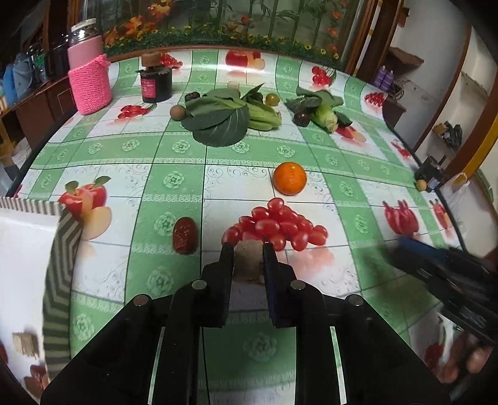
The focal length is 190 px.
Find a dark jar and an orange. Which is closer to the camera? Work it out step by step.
Dark jar: at (156, 83), depth ≈ 24.3 cm
Orange: at (289, 178), depth ≈ 17.3 cm
Comparison: 17.3 < 24.3
Closer: orange
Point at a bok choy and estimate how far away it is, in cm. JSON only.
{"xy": [324, 114], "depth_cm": 27.6}
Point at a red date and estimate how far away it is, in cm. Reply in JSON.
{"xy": [184, 234], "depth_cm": 13.1}
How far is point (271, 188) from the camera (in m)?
0.19
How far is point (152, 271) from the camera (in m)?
0.12
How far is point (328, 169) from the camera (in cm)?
22.9
